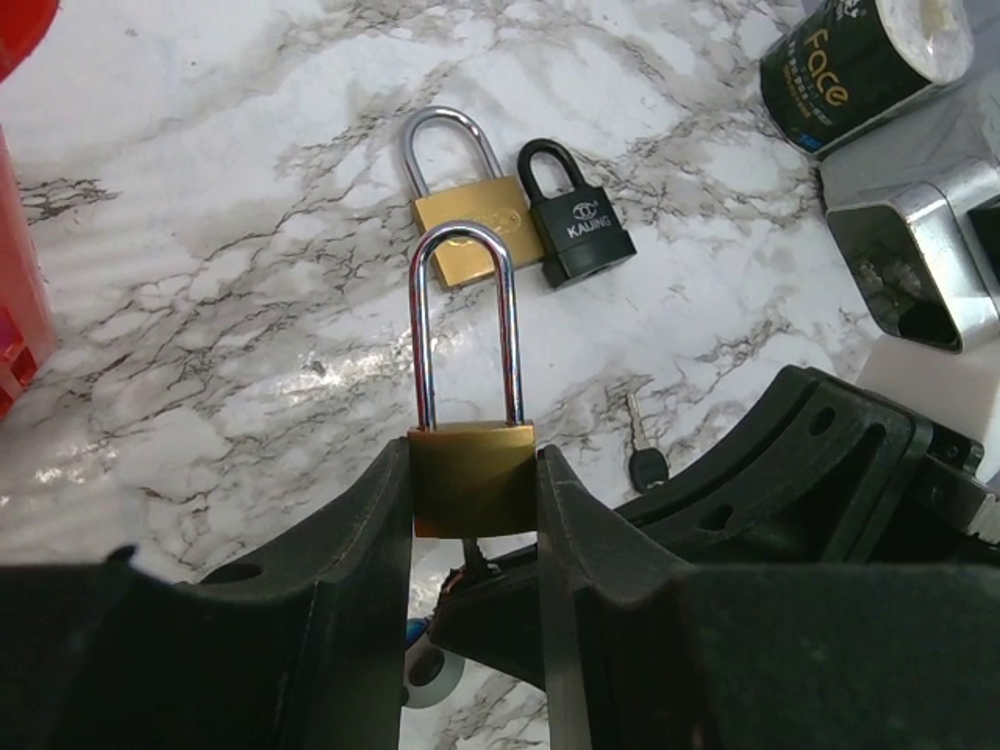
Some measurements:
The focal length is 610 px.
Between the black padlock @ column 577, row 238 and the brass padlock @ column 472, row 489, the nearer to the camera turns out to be the brass padlock.
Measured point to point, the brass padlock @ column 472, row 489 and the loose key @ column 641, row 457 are 25.4 centimeters apart.
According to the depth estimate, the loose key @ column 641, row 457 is 37.6 centimeters from the camera.
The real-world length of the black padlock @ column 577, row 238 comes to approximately 9.0 centimeters.
